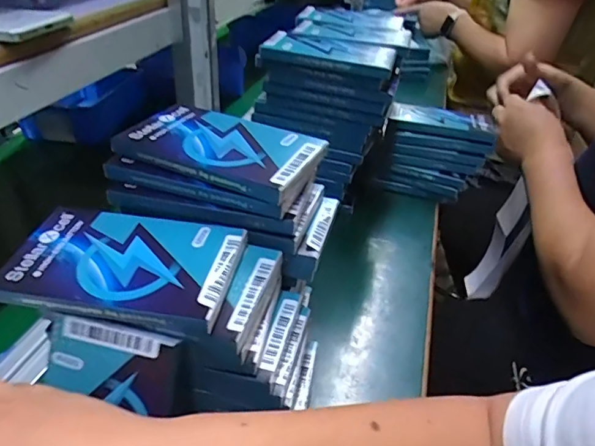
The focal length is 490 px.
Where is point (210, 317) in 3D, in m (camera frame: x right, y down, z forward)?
(-0.047, 0.051, 0.261)

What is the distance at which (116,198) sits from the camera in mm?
342

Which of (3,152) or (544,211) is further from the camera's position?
(3,152)

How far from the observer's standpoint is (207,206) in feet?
1.08

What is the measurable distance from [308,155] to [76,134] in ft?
1.68

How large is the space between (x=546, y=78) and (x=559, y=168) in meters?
0.19

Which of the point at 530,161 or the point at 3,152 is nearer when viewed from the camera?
the point at 530,161

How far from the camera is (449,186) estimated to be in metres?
0.63

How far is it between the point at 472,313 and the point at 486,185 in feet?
1.46

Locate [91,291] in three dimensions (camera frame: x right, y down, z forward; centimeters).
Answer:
(-11.5, 3.8, 27.2)

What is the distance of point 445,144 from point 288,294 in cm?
36.1

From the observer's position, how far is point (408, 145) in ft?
2.05

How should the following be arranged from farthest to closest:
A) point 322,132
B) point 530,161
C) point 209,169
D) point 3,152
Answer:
point 3,152 > point 530,161 > point 322,132 > point 209,169

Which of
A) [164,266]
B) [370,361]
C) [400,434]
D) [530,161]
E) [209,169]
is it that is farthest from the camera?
[530,161]

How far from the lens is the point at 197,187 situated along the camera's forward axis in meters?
0.33

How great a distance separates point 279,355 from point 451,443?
0.11m

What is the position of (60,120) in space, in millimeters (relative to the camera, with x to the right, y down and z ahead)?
(-345, -149, 711)

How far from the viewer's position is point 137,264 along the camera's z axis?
0.947 feet

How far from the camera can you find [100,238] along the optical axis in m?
0.31

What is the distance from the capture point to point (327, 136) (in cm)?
54.7

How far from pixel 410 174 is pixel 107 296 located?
0.46 meters

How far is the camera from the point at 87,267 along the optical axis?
287 mm
